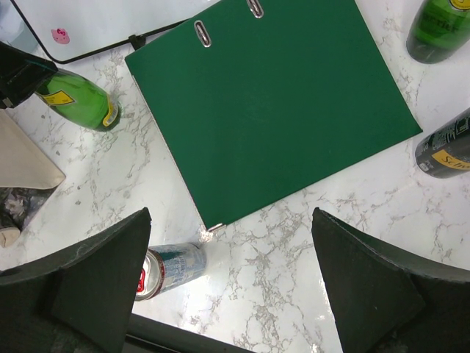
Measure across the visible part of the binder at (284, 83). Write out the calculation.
Physical size ≈ 31.1 cm
Edge pixels: (166, 141), (373, 40)
Size in pixels = √((373 − 166)² + (141 − 40)²) = 230 px
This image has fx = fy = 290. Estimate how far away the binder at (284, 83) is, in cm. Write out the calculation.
Depth = focal length × physical size ÷ size in pixels = 290 × 31.1 ÷ 230 = 39.2 cm
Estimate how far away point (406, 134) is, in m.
0.370
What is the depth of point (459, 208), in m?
0.344
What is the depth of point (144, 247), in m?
0.139
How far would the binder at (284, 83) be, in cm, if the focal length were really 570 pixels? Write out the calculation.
Depth = focal length × physical size ÷ size in pixels = 570 × 31.1 ÷ 230 = 77.1 cm
